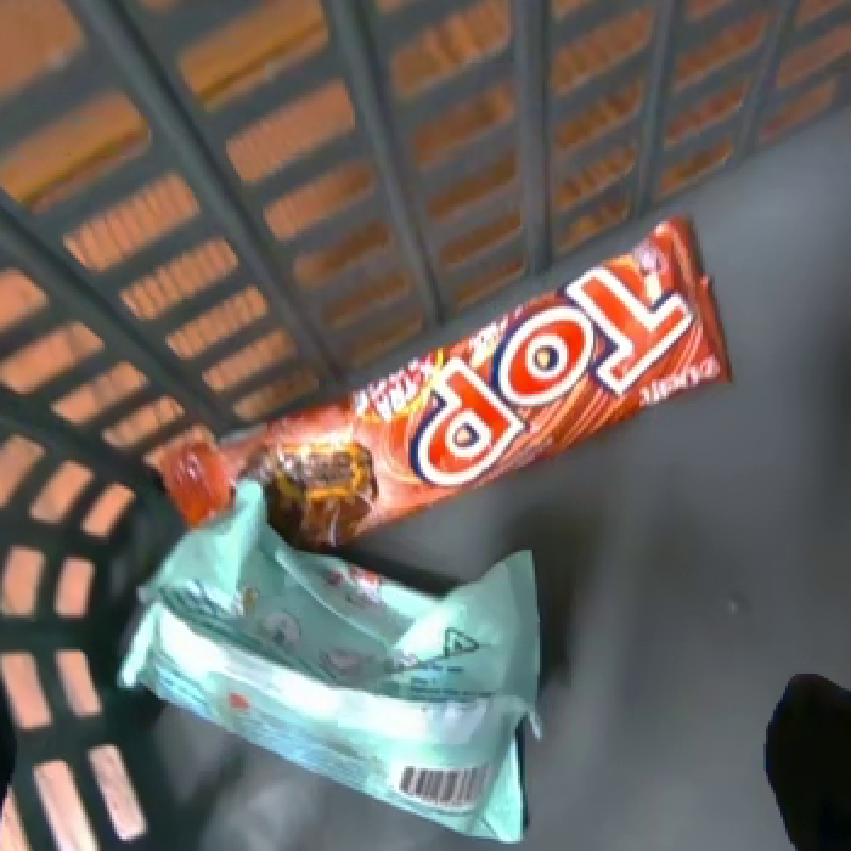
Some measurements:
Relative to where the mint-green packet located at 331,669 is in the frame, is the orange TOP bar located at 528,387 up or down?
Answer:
Up
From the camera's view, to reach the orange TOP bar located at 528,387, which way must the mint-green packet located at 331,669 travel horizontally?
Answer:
Right
